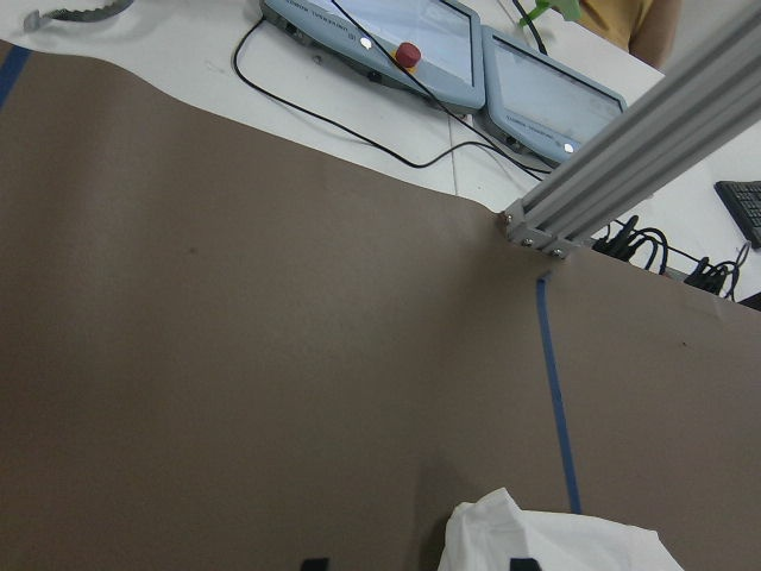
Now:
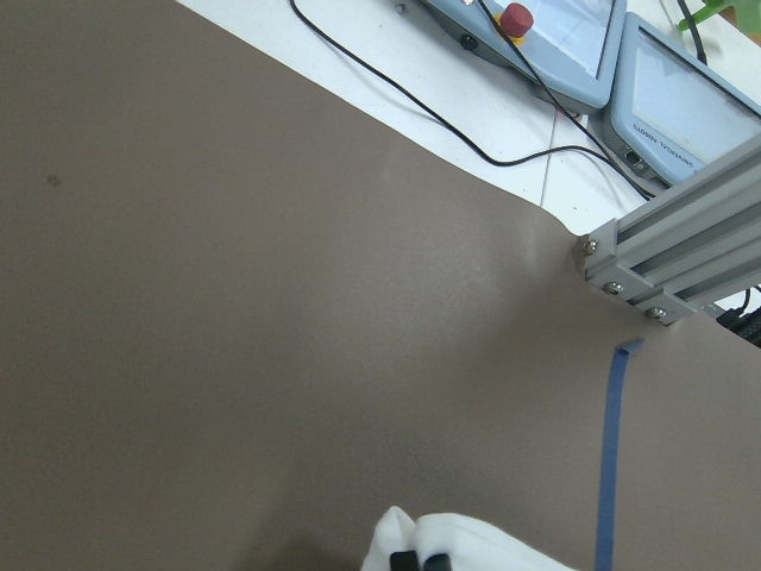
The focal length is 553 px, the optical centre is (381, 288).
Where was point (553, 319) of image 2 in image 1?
[495, 270]
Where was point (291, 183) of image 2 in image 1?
[321, 219]
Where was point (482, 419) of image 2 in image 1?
[472, 340]
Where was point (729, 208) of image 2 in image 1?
[585, 181]
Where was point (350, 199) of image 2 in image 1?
[357, 221]
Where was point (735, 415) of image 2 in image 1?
[616, 307]
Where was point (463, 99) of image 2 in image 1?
[381, 122]
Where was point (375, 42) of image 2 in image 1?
[307, 91]
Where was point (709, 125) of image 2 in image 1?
[559, 103]
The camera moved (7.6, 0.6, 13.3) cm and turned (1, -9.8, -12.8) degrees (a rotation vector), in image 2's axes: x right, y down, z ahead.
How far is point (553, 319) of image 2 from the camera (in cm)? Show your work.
Same point in image 1: (495, 270)
Lens distortion: small
With the camera's turn undone = (495, 270) rotated by (-1, 9.8, 12.8) degrees = (598, 317)
Disparity in x = 598 - 553 = 45 px
Pixels from centre = 598 - 381 = 217 px
Depth = (focal length · move right - pixels from centre · move ahead) / disparity = (553 · 7.6 - 217 · 13.3) / 45 = (4202.8 - 2886.1) / 45 = 1316.7 / 45 = 29.3 cm
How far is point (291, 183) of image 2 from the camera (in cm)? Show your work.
Same point in image 1: (321, 219)
Lens distortion: small
With the camera's turn undone = (321, 219) rotated by (-1, 9.8, 12.8) degrees = (431, 228)
Disparity in x = 431 - 291 = 140 px
Pixels from centre = 431 - 381 = 50 px
Depth = (focal length · move right - pixels from centre · move ahead) / disparity = (553 · 7.6 - 50 · 13.3) / 140 = (4202.8 - 665) / 140 = 3537.8 / 140 = 25.3 cm
